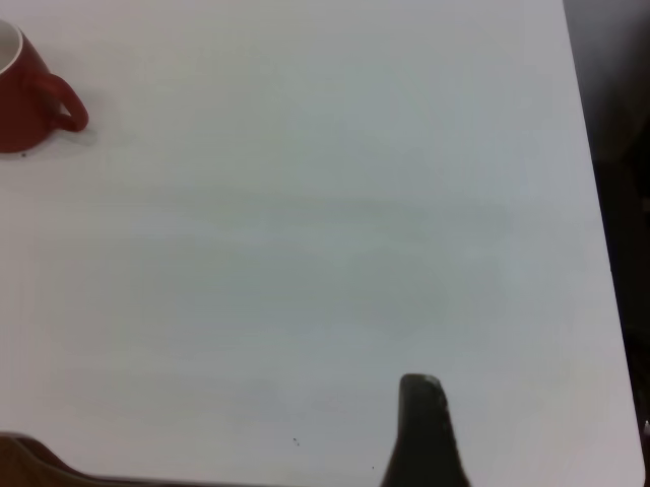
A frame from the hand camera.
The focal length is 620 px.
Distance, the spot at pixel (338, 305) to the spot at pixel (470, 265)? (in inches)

5 inches

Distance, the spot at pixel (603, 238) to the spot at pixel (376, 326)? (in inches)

9 inches

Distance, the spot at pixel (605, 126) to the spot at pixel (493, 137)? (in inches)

26 inches

